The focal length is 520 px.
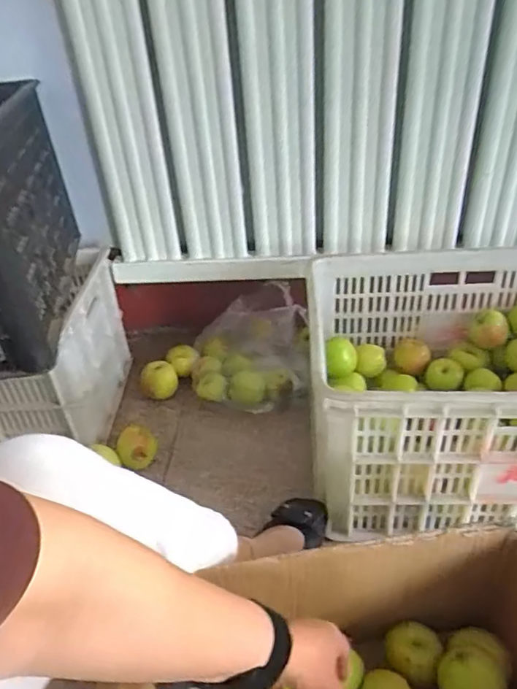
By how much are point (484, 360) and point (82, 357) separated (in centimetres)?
71.3

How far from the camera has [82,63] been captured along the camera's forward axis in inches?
39.17

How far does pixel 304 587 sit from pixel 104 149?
932 mm

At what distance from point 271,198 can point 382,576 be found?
1.228 m

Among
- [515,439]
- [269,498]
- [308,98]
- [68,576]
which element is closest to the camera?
[68,576]

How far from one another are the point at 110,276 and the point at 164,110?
355mm

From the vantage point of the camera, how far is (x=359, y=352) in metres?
0.963

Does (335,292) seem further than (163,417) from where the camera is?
No

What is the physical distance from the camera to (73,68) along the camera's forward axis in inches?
39.71

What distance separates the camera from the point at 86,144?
43.06 inches

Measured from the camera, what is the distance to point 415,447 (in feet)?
2.158

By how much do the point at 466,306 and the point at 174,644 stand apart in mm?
794

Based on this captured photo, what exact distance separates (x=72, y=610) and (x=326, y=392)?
38.4 centimetres

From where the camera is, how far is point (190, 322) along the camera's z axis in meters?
1.230

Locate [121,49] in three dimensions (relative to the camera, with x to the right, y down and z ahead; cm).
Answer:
(-26.1, -56.1, 98.8)

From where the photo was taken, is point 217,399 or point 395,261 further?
point 217,399

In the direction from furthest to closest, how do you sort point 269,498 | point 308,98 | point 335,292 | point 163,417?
point 308,98 > point 163,417 > point 335,292 > point 269,498

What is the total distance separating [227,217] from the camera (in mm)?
1109

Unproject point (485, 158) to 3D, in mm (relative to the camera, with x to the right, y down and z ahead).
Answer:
(513, -421, 1170)

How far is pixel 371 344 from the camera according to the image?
3.174 feet

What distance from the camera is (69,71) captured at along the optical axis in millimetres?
1015

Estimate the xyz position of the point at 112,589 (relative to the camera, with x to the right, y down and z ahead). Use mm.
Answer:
(-81, 136, 289)

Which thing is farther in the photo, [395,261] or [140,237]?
[140,237]
